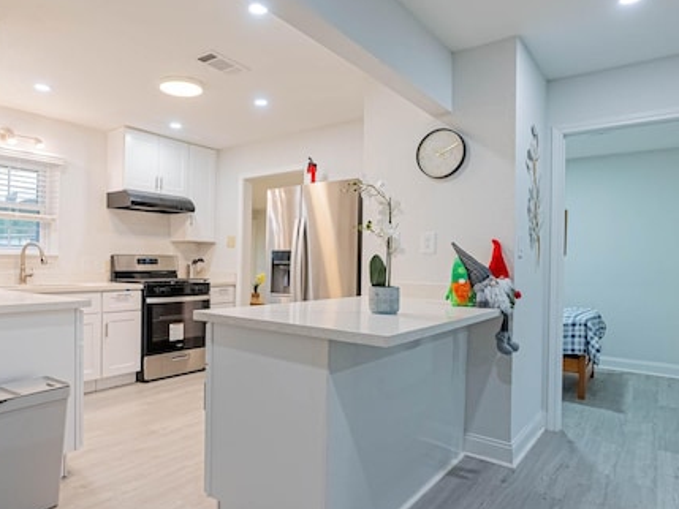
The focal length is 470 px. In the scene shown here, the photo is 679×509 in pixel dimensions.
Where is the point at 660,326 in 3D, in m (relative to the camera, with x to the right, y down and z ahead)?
(3.22, 0.74, 5.20)

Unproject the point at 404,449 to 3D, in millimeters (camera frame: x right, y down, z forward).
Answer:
(272, 849, 2069)

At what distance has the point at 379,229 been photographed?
125 inches

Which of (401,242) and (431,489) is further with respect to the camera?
(401,242)

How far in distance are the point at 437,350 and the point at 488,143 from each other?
122cm

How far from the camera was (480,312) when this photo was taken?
2307 millimetres

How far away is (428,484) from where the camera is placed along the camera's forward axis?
7.60 feet

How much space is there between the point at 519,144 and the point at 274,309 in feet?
5.53

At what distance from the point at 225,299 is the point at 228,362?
130 inches

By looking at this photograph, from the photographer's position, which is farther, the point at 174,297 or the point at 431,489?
the point at 174,297

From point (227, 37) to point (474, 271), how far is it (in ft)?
6.06

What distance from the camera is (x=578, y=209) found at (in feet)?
18.4

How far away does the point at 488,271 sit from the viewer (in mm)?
2584

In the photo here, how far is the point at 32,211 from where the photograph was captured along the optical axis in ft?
13.1

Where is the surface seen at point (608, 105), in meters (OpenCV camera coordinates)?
(1.65, -0.93, 3.20)

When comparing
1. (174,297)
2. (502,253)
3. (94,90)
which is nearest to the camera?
(502,253)

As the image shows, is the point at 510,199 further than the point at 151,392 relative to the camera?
No

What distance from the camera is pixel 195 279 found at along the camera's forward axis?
5017 mm

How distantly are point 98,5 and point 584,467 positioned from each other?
3478 mm

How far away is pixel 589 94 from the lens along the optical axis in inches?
128

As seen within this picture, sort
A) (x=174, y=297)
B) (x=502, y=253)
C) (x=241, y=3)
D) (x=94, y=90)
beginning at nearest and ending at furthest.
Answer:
1. (x=241, y=3)
2. (x=502, y=253)
3. (x=94, y=90)
4. (x=174, y=297)

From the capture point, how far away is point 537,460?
9.08 ft

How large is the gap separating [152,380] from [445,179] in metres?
3.02
